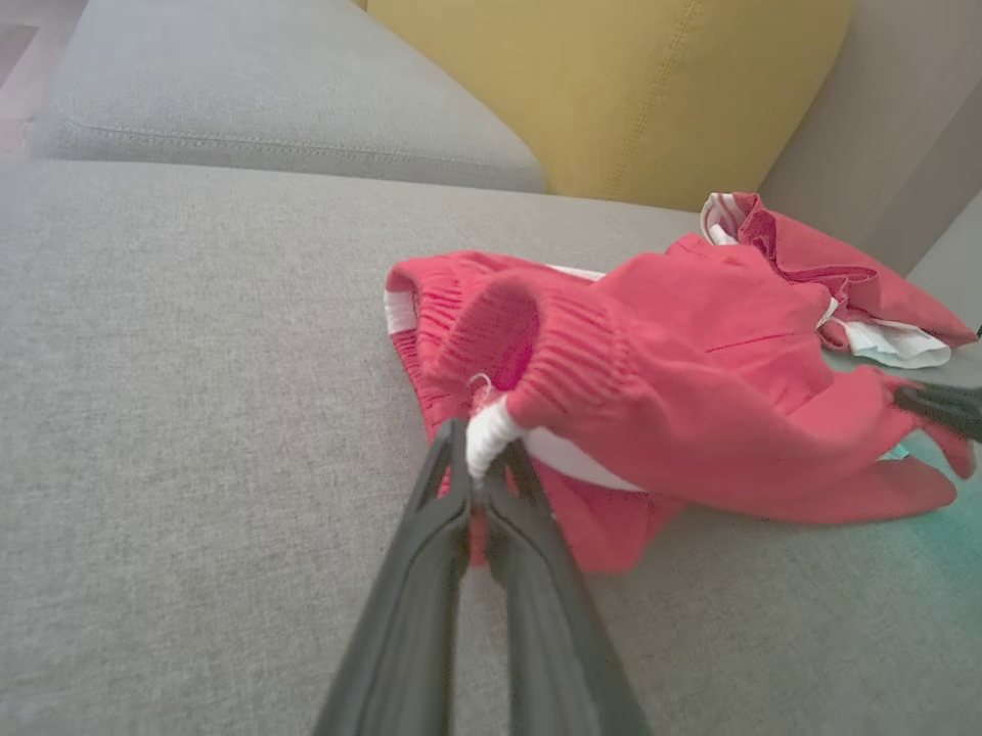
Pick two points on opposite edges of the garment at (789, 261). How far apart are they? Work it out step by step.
Physical size ~ 21.5 cm
Edges: (705, 206), (943, 362)
Size in the image = sqrt((943 - 705)**2 + (362 - 206)**2) = 285 px
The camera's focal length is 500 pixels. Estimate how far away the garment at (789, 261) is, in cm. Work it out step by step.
Depth = focal length * physical size / size in the image = 500 * 21.5 / 285 = 37.7 cm
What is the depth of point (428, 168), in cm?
56.1
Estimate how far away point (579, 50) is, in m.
0.64
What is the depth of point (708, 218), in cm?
41.6
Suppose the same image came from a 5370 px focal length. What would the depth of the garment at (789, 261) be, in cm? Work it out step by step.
Depth = focal length * physical size / size in the image = 5370 * 21.5 / 285 = 405.1 cm
